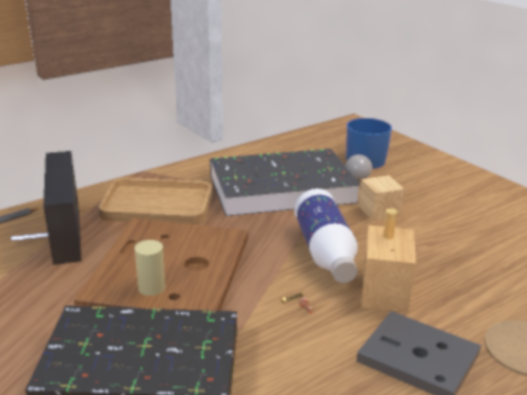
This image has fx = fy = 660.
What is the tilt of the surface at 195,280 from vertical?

90 deg

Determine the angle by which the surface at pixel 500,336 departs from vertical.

90 deg

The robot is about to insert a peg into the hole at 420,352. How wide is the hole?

1.7 centimetres

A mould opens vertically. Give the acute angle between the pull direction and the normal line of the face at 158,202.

0 deg

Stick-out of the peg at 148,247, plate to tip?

5.7 centimetres

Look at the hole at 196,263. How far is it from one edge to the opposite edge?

3.2 centimetres

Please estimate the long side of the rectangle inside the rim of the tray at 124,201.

14.5 centimetres

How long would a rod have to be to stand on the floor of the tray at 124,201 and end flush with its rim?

1.2 centimetres

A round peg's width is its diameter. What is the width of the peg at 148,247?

3.1 centimetres

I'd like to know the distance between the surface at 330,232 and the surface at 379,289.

10.0 centimetres

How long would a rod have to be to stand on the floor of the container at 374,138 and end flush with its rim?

6.1 centimetres

